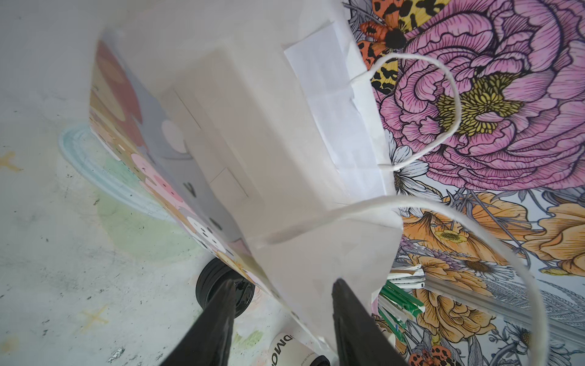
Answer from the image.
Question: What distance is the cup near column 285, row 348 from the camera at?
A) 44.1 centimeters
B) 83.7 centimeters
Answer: A) 44.1 centimeters

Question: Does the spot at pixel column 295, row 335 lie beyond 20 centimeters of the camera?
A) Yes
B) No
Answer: A) Yes

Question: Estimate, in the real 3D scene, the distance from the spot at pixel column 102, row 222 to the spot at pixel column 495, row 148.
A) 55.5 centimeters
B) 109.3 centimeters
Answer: A) 55.5 centimeters

